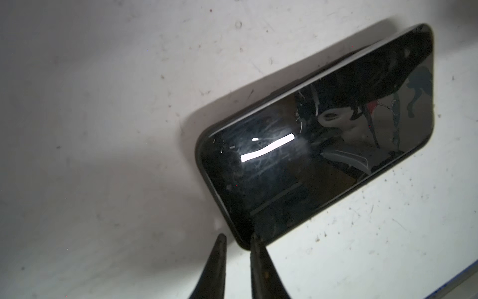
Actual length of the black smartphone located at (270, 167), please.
about 152 mm
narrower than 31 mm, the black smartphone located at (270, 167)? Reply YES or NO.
NO
